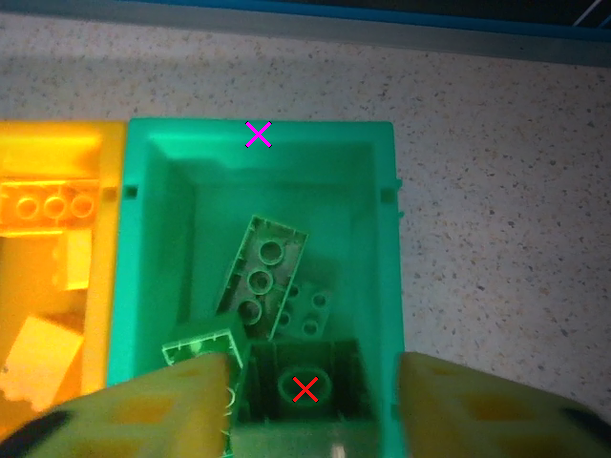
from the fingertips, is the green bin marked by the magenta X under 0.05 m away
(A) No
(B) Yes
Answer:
A
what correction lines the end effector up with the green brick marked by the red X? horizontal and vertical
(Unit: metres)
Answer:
left 0.002 m; down 0.003 m
